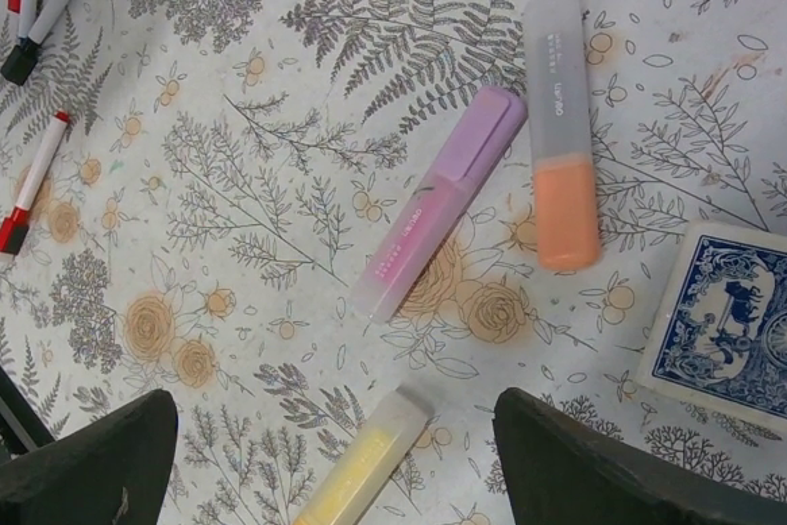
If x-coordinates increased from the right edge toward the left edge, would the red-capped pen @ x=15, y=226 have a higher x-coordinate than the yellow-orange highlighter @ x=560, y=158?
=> yes
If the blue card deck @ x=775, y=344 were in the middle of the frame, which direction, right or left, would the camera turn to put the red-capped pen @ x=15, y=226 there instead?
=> left
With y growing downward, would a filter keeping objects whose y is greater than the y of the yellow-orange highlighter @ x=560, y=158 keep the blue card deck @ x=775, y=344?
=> yes
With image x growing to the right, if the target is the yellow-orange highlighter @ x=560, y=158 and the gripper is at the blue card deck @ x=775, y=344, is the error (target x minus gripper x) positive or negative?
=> negative
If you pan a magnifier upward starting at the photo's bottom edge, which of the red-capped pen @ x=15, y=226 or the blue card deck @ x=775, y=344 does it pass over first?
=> the blue card deck
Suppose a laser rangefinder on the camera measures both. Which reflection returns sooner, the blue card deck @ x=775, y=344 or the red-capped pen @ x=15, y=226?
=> the blue card deck
